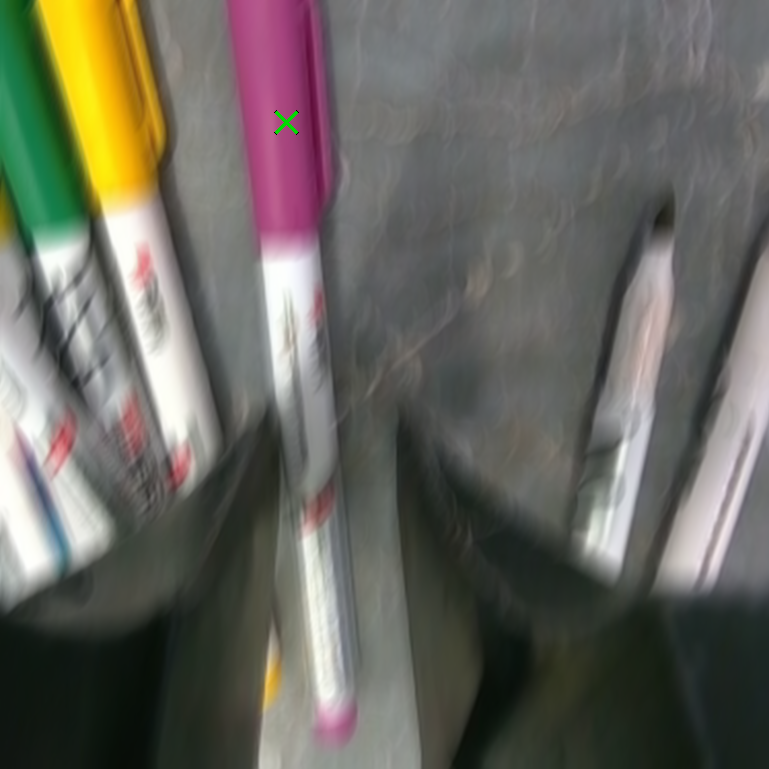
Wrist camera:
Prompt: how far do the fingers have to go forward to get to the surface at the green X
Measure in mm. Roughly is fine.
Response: 27

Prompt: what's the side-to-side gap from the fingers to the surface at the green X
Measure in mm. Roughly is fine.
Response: left by 7

